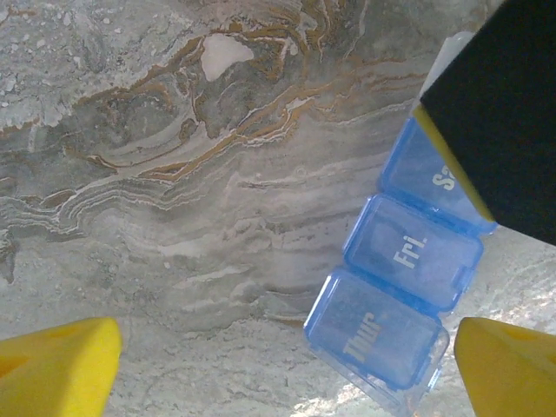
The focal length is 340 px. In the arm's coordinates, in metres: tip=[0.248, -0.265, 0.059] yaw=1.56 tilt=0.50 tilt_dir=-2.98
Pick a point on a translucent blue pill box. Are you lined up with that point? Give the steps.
Translucent blue pill box: pixel (395, 304)
Going straight down, the gripper lands at: (297, 302)
Offset right in the image ≈ 0.034 m
Offset up in the image ≈ 0.004 m
Image right, in the arm's axes = (cos(yaw), sin(yaw)) = (cos(1.56), sin(1.56)) = (0.011, 1.000)
Image up, in the arm's axes = (-sin(yaw), cos(yaw)) = (-1.000, 0.011)
Move = offset right * image right + offset up * image up = 0.034 * (0.011, 1.000) + 0.004 * (-1.000, 0.011) = (-0.004, 0.034) m
Target = tip + move = (0.248, -0.265) + (-0.004, 0.034) = (0.244, -0.231) m
Length of the move = sqrt((-0.004)^2 + 0.034^2) = 0.034 m
Lined up (within 0.02 m)? 0.034 >= 0.02, so no
